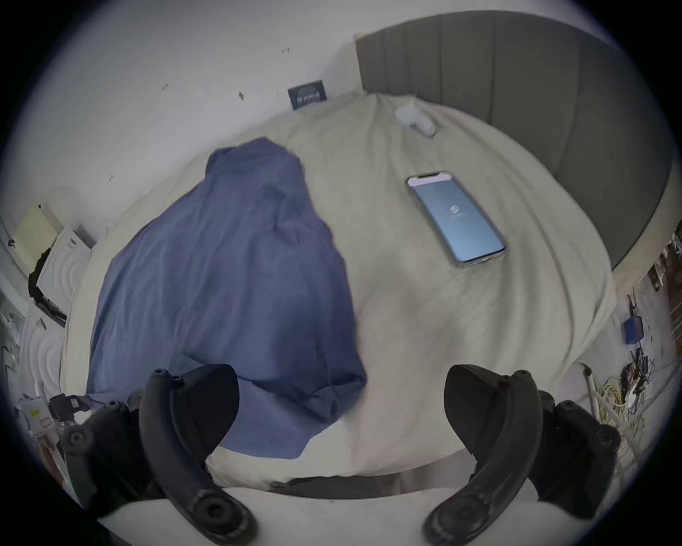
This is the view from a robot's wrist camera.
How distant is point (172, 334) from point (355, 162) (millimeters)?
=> roughly 363 millimeters
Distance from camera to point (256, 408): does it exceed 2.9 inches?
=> yes
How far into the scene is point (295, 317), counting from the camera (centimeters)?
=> Roughly 18.1 centimeters.
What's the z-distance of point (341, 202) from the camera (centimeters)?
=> I'd estimate 24.8 centimeters.
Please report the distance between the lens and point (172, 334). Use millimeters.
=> 193 millimeters, roughly.
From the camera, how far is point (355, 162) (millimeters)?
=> About 291 millimeters.
